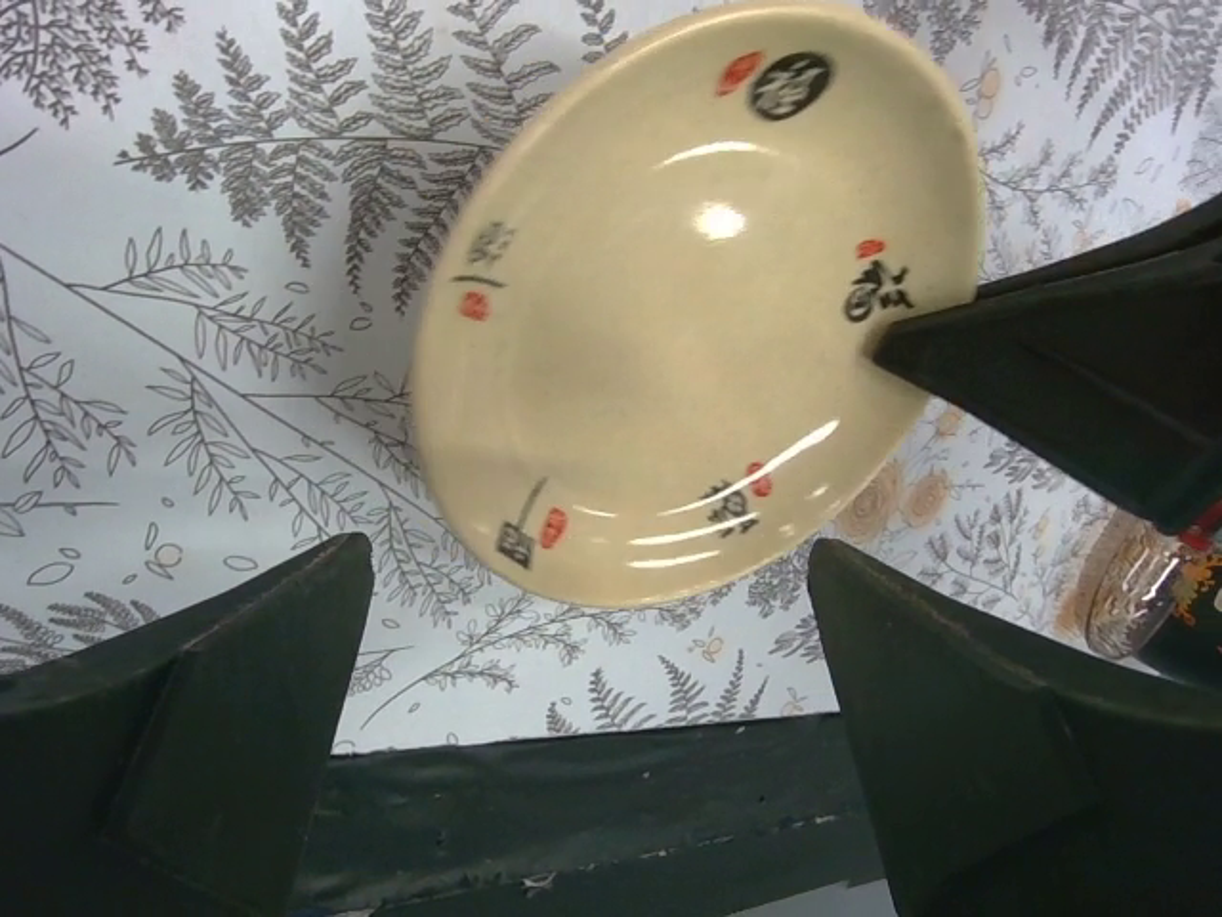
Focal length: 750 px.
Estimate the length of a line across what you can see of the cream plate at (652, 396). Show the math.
Real span: about 14.4 cm
Edges: (482, 561), (911, 45)
Span in the image = sqrt((911 - 482)^2 + (561 - 45)^2) = 671 px
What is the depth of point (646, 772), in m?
0.310
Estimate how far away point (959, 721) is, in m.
0.088
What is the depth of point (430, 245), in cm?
18.6
